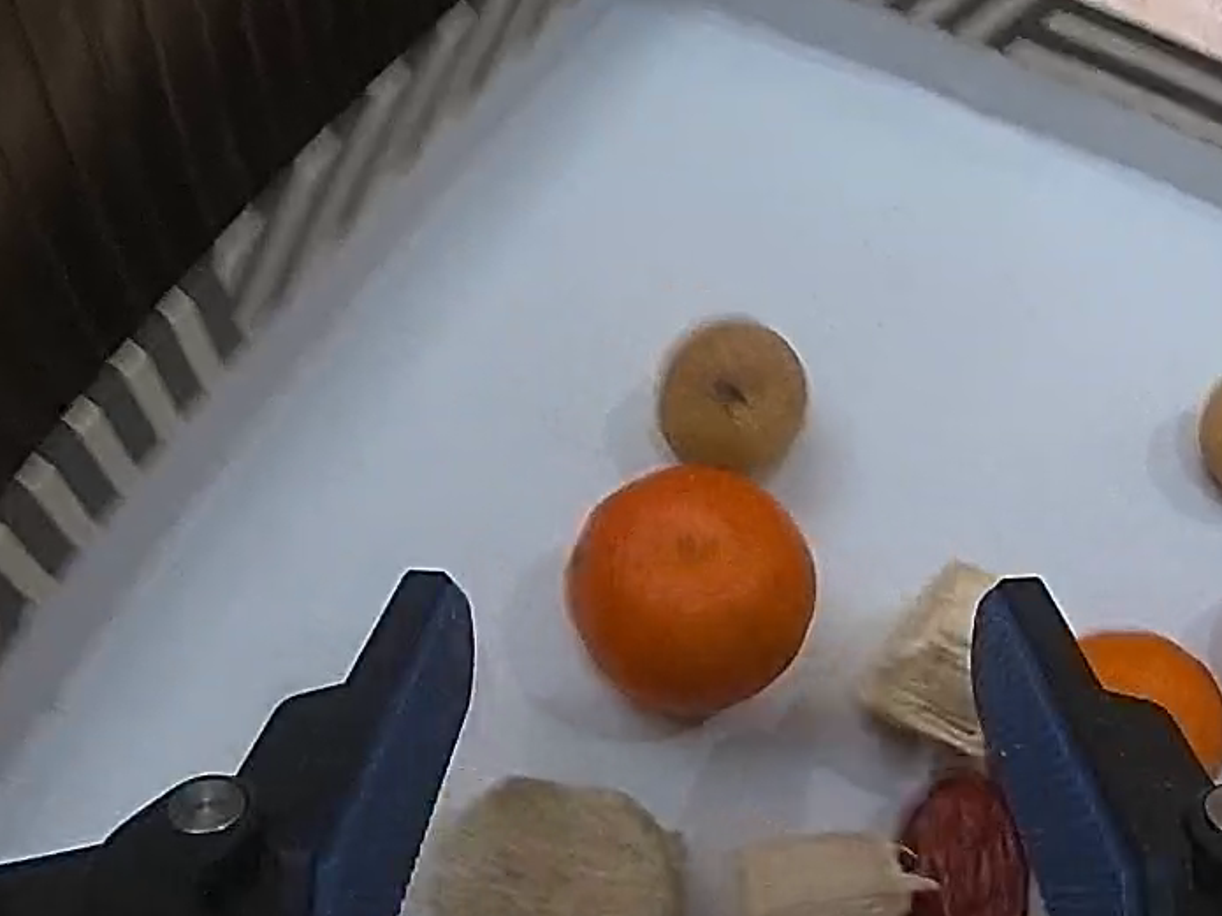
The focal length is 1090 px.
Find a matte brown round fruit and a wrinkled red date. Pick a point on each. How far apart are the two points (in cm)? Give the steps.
Matte brown round fruit: at (734, 396), depth ≈ 16.0 cm
Wrinkled red date: at (966, 871), depth ≈ 12.5 cm
Offset across the image ≈ 6.7 cm
Depth offset = 16.0 − 12.5 = 3.5 cm
Total distance = √(offset across the image² + depth offset²) = √(6.7² + 3.5²) = 7.6 cm
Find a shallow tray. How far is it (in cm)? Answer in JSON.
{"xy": [171, 322], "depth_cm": 13.9}
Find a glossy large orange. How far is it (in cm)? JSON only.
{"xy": [693, 616], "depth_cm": 13.3}
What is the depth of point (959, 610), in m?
0.143
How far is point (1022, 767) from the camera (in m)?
0.099
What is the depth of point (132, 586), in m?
0.148
